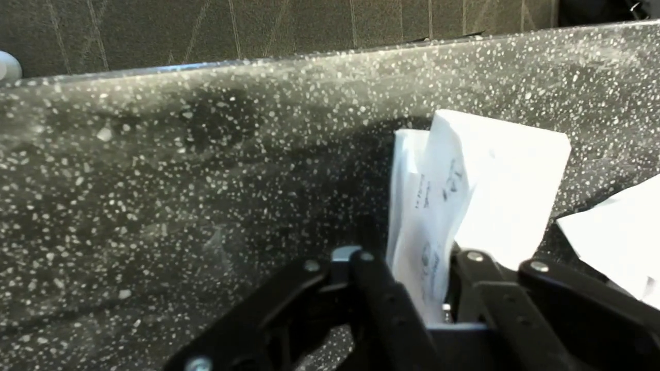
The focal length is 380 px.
The scene depth at the spot at (122, 209) is 6.5 in.
The distance of the spot at (32, 269) from the spot at (172, 352) is about 2.8 in.
Going straight from the spot at (266, 226) to the spot at (568, 356) covers 5.3 in.
Seen from the camera, the spot at (598, 208) lies at a depth of 9.1 in.
Between the spot at (568, 356) and the spot at (25, 303), the nearer to the camera turns out to be the spot at (568, 356).
